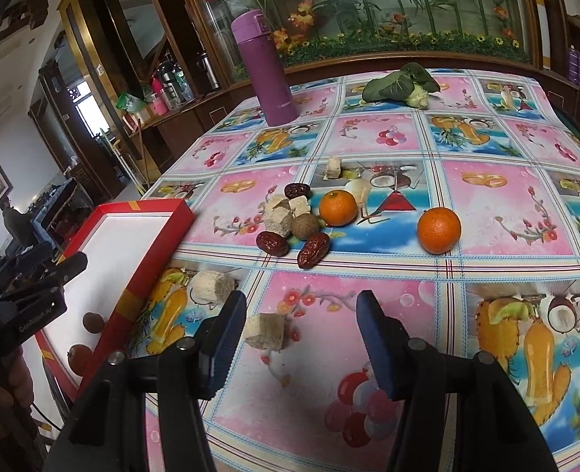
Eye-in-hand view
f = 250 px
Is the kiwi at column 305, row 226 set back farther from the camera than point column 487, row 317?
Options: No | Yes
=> Yes
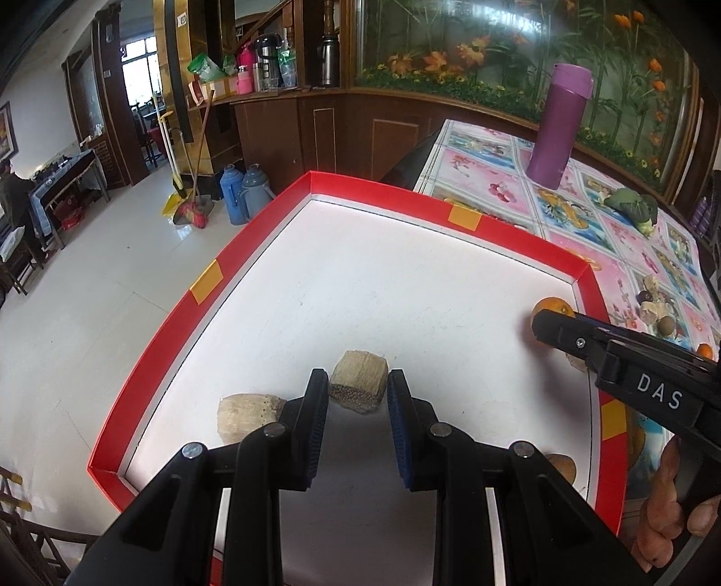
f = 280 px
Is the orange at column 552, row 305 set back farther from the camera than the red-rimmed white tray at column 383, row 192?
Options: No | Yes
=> No
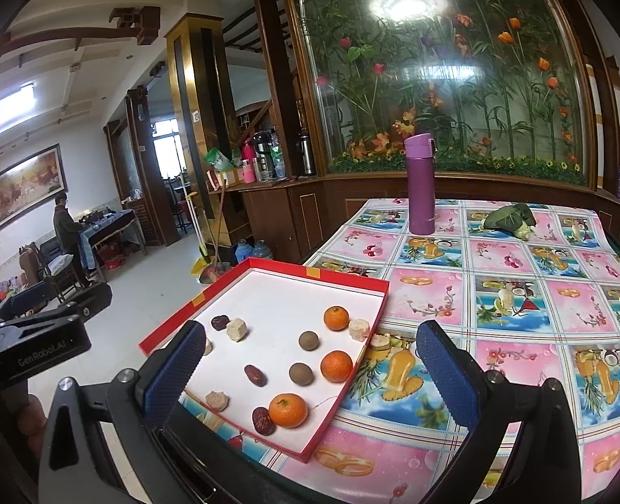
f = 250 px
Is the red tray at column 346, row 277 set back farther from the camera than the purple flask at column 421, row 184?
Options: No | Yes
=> No
